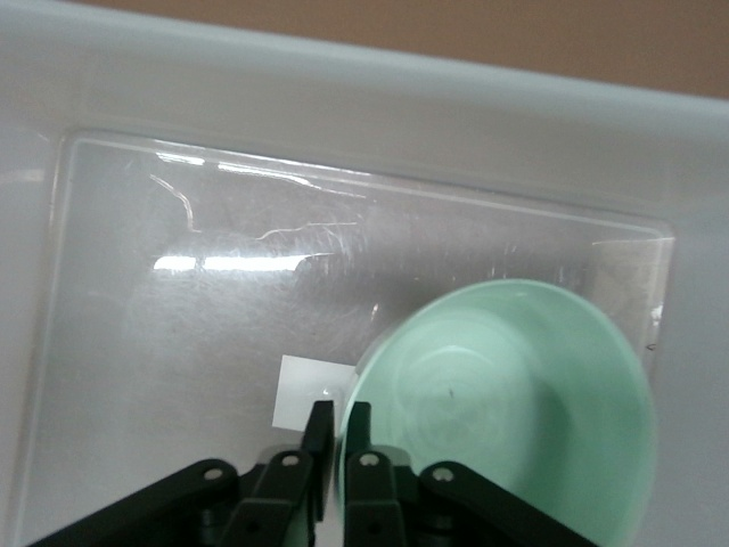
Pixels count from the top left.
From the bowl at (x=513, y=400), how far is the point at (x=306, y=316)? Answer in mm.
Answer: Around 103 mm.
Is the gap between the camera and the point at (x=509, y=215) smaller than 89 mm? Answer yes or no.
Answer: No.
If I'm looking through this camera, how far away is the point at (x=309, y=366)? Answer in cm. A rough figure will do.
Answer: Around 21 cm.
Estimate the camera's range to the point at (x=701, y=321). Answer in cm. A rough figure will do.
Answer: Around 20 cm.
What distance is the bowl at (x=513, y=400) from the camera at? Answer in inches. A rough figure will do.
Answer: Around 8 in.
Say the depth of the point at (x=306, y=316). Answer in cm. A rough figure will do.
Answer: Around 21 cm.
